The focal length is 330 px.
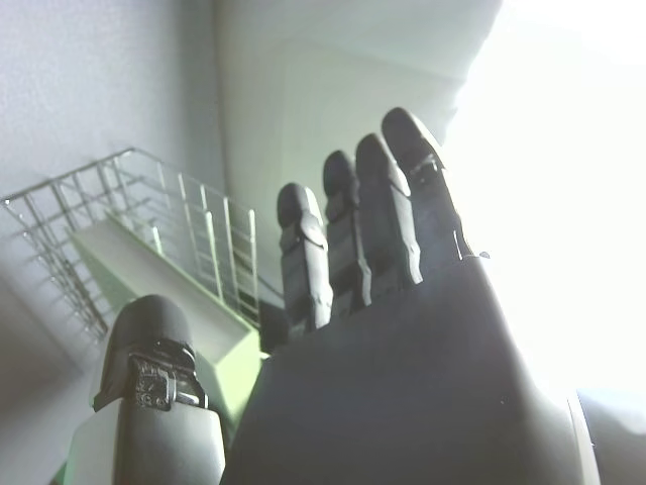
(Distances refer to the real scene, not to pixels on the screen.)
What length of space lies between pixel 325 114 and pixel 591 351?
0.50 metres

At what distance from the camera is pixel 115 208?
324mm

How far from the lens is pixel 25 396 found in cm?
32.8

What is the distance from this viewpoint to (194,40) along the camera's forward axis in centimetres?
31.7

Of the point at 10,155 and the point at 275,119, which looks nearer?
the point at 10,155

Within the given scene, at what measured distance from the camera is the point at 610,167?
0.31 metres

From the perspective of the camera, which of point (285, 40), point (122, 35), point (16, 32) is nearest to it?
point (16, 32)

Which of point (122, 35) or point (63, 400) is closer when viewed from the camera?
point (122, 35)

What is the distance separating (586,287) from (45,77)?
57.9 centimetres

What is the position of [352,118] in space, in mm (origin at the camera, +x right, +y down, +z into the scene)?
(12, -145, 358)

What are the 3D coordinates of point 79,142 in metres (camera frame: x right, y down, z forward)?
(-0.219, -0.091, 0.270)

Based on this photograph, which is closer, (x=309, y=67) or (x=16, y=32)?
(x=16, y=32)

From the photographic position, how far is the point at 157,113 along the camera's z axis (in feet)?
1.04

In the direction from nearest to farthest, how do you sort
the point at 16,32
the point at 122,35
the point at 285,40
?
the point at 16,32, the point at 122,35, the point at 285,40

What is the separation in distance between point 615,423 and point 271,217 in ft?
2.23

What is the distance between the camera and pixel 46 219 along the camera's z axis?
275 mm

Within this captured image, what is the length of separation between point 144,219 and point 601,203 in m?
0.49

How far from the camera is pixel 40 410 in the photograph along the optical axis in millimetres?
351

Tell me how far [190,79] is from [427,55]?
236 mm

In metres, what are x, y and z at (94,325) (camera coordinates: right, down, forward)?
(-0.280, 0.084, 0.367)

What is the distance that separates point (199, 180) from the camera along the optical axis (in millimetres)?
399

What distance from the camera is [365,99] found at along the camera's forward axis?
342mm

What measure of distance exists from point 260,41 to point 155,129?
0.459 ft
